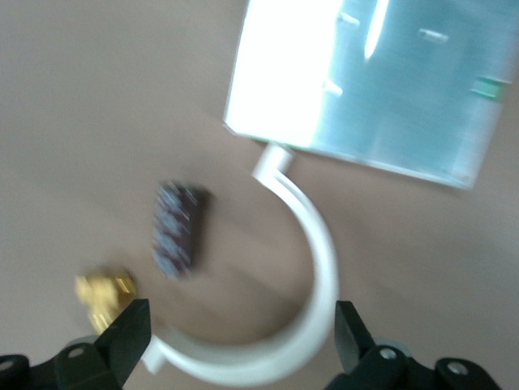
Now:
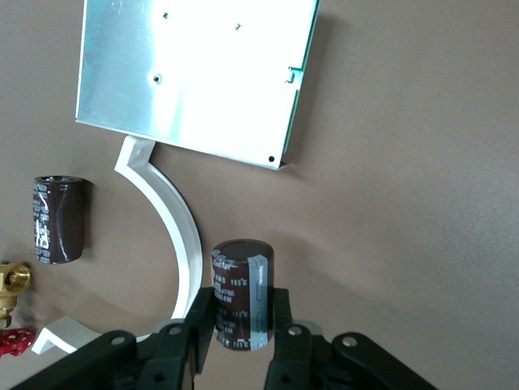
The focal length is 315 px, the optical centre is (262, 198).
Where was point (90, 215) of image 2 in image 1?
[205, 225]
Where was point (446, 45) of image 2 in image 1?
out of view
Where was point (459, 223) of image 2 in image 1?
out of view
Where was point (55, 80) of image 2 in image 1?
[178, 83]
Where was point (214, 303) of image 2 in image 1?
on the gripper
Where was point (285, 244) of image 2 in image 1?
[424, 257]
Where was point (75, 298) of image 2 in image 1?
[181, 309]
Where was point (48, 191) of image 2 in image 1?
[177, 200]
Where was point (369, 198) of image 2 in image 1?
out of view
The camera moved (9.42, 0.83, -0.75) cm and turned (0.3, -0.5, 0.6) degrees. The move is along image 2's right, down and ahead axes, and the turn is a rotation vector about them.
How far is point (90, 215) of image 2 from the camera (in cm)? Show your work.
Match in image 1: (205, 225)
Lens distortion: small
With the camera's turn undone = (205, 225) rotated by (-0.3, 0.5, -0.6) degrees = (208, 227)
Parallax in x = 208 - 90 = 118 px
Pixels from centre = 208 - 262 = -54 px
Depth = (focal length × move right - pixels from centre × move ahead) / parallax = (315 × 9.42 - (-54) × (-0.75)) / 118 = (2967.3 - 40.5) / 118 = 2926.8 / 118 = 24.8 cm
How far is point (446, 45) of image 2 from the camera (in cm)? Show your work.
Match in image 1: out of view, so can't triangulate
Depth by eye ≈ 17.5 cm
